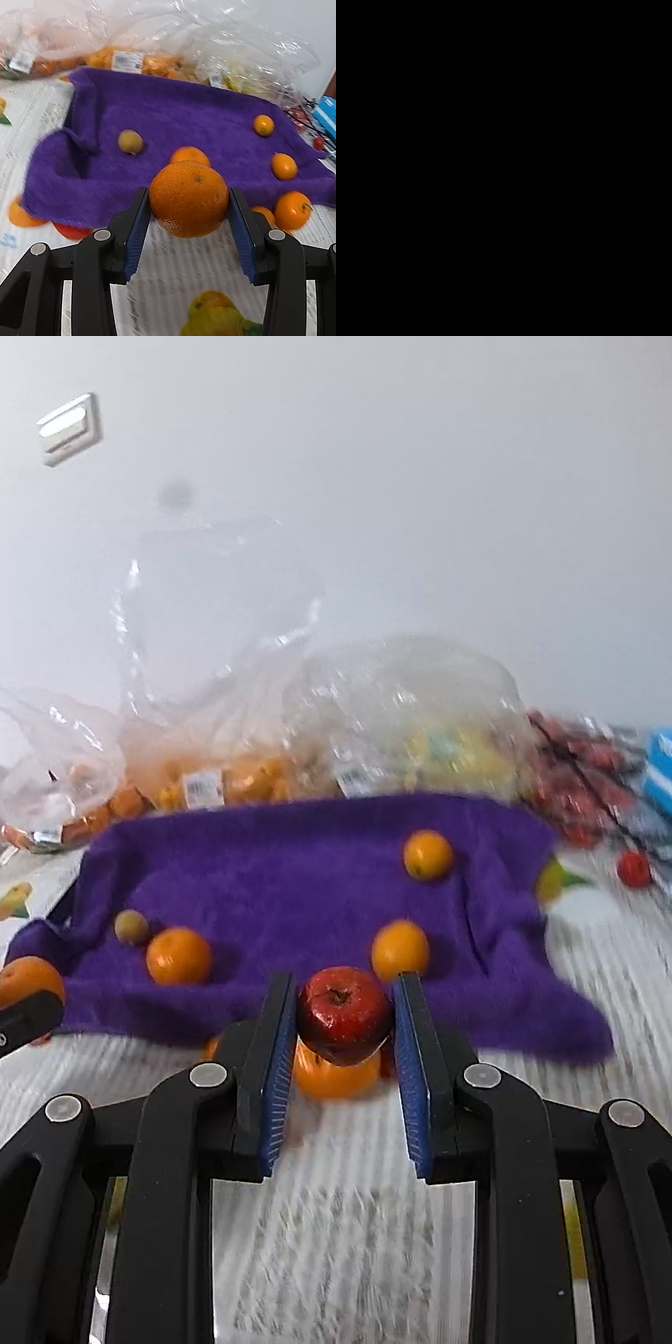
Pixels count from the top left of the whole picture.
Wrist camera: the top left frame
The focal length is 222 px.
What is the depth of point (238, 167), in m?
0.27
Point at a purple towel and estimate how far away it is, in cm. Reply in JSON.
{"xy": [163, 113], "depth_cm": 31.4}
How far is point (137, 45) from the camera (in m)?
0.34
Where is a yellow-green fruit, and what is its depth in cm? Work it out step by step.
Position in the image: (131, 142)
Endpoints: (120, 132), (140, 152)
Size in pixels = √((140 - 120)² + (152 - 132)²) = 28 px
Actual size ≈ 3.0 cm
Depth = focal length · actual size / size in pixels = 222 · 3.0 / 28 = 23.8 cm
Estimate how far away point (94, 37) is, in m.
0.25
